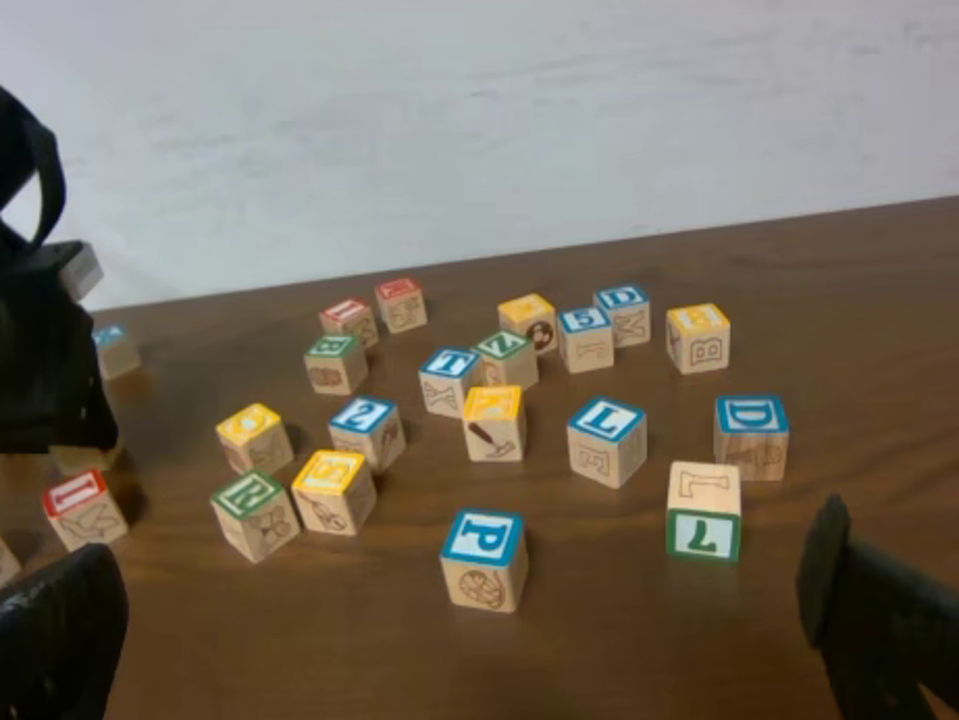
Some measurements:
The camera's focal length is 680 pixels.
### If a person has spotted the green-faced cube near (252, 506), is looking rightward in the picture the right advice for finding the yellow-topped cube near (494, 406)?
yes

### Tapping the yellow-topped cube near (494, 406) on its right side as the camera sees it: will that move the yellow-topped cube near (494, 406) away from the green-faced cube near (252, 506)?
no

